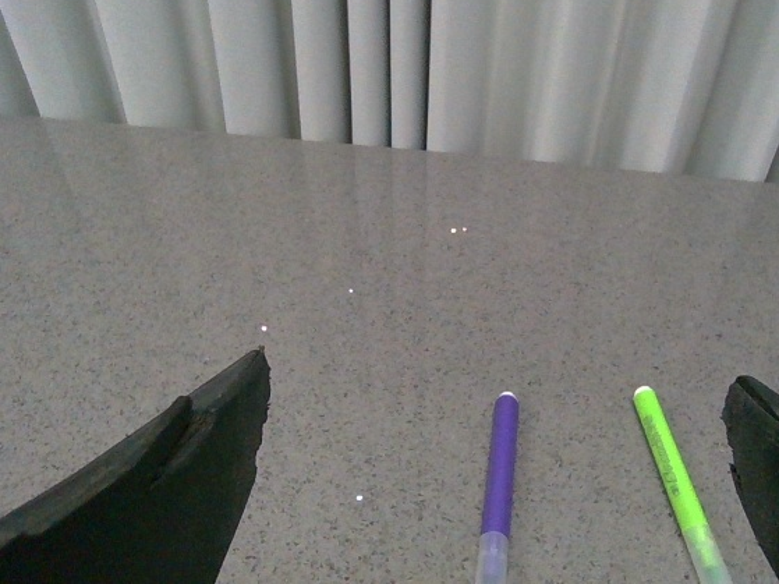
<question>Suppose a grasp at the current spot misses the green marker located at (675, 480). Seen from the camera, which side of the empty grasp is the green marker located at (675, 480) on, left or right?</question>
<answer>right</answer>
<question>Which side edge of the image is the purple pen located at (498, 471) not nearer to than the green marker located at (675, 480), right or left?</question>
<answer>right</answer>
